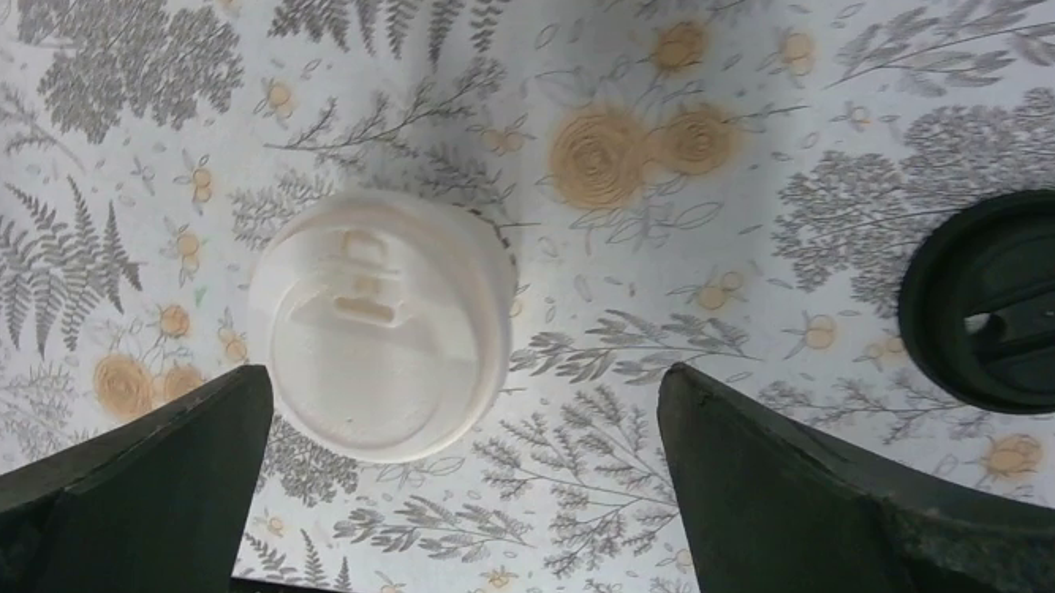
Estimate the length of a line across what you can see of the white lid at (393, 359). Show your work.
Actual size ≈ 8.3 cm
Edge pixels: (320, 209), (437, 450)
Size in pixels = sqrt((437 - 320)^2 + (450 - 209)^2) = 268 px
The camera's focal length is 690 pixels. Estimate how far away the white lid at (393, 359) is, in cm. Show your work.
Distance = focal length * actual size / size in pixels = 690 * 8.3 / 268 = 21.4 cm
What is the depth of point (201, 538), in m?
0.112
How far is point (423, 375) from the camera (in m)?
0.210
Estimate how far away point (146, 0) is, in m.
0.332
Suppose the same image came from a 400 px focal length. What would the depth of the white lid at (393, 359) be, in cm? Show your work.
Distance = focal length * actual size / size in pixels = 400 * 8.3 / 268 = 12.4 cm
